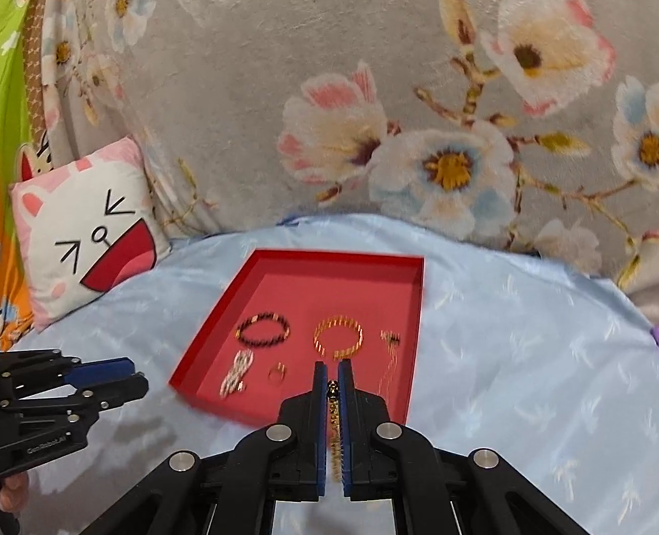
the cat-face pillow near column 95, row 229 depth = 492 millimeters
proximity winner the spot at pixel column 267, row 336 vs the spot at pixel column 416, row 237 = the spot at pixel column 267, row 336
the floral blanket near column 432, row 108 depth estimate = 340 millimeters
